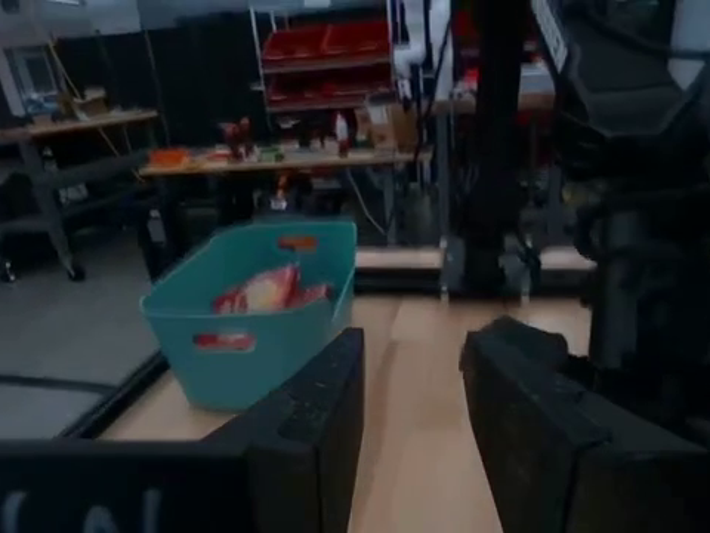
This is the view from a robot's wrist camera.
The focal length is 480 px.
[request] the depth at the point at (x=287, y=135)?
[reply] 3.210 m.
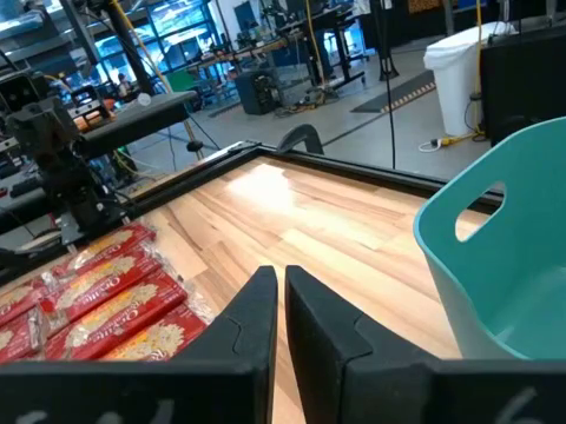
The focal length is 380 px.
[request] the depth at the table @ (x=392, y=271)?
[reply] 0.377 m.
